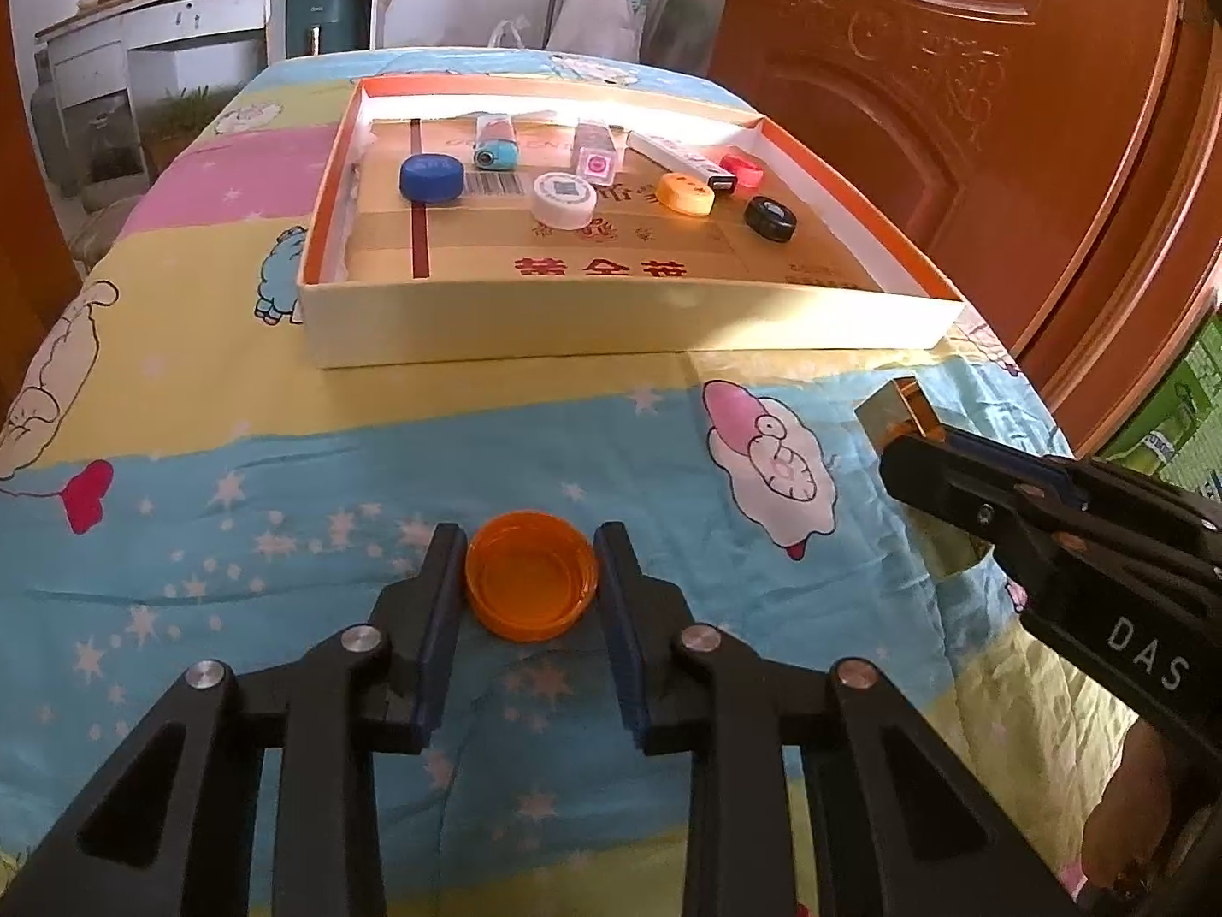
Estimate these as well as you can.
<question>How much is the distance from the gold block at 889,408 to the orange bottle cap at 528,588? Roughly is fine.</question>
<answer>11 centimeters</answer>
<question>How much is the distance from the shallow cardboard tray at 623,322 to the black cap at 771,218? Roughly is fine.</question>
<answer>15 centimeters</answer>
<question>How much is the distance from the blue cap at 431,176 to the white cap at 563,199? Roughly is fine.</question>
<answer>6 centimeters</answer>
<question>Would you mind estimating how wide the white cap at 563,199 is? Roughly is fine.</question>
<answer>3 centimeters</answer>
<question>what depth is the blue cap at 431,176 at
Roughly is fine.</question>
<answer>21 centimeters</answer>
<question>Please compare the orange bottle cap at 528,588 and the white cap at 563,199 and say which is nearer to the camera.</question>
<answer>The orange bottle cap</answer>
